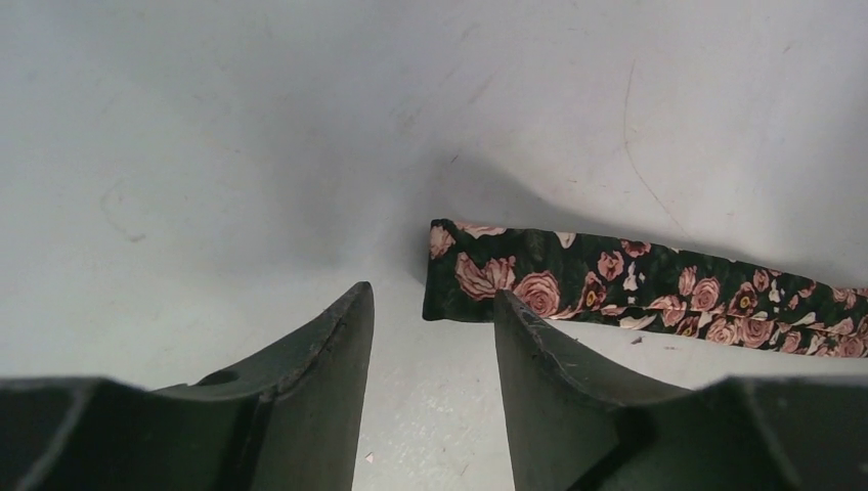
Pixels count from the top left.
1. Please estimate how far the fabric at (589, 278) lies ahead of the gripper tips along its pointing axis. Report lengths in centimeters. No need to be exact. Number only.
3
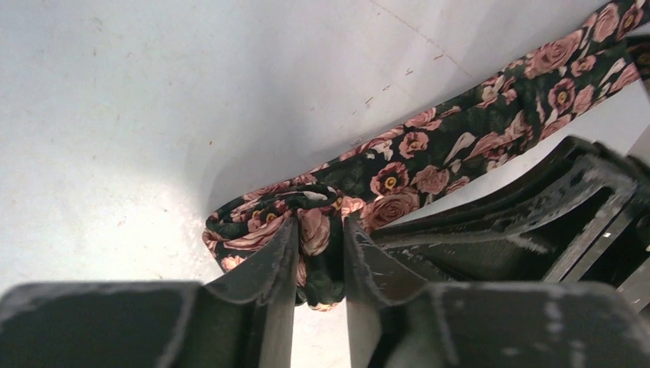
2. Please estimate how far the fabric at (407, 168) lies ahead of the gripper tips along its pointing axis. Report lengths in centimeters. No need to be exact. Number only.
4
